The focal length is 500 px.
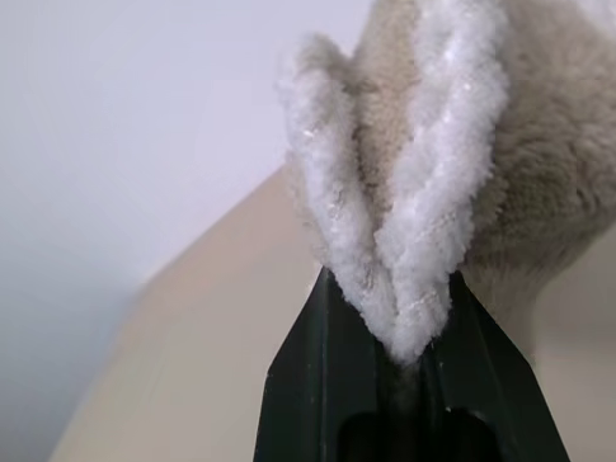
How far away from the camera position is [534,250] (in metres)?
0.082

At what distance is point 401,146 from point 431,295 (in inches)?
0.81

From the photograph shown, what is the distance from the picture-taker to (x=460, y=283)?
6.6 cm

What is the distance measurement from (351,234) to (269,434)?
0.026 m

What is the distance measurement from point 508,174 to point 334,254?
0.031 m

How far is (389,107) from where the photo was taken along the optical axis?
2.84 inches

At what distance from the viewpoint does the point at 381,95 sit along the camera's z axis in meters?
0.074

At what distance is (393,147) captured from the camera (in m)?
0.069

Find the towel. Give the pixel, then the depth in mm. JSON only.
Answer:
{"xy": [433, 159], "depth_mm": 64}

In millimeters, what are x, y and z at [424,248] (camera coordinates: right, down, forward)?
(15, 2, 63)

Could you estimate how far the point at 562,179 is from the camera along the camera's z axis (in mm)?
76

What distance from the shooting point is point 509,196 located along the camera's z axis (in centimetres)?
7.7

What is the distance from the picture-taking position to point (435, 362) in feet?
0.197

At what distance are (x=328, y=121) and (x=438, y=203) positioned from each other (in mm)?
19

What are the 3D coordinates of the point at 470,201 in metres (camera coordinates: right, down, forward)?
(0.021, -0.004, 0.064)
